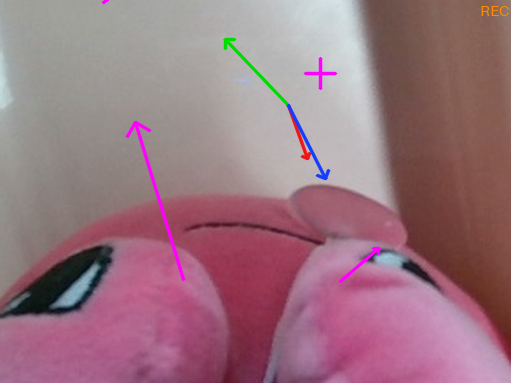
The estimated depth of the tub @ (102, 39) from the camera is 0.234 m.
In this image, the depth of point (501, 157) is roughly 0.228 m.
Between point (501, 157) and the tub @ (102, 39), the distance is 0.140 m.
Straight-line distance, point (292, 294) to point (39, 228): 0.148 m.
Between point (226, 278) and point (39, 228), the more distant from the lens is point (39, 228).
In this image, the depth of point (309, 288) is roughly 0.119 m.
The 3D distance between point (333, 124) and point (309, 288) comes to 0.128 m.
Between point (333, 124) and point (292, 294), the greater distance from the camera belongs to point (333, 124).
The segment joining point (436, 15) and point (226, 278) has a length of 0.138 m.
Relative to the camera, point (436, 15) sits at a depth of 0.231 m.
